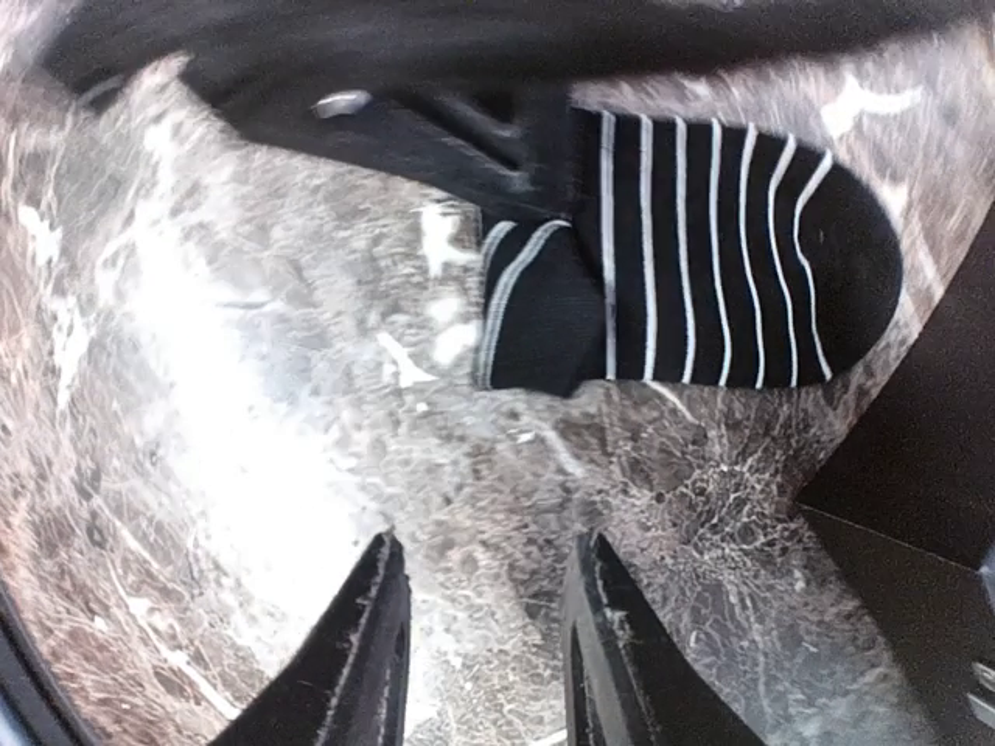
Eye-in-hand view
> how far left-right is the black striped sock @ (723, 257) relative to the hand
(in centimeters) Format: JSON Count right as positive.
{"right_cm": 6.7}
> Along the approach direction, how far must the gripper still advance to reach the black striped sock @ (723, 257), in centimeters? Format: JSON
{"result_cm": 8.6}
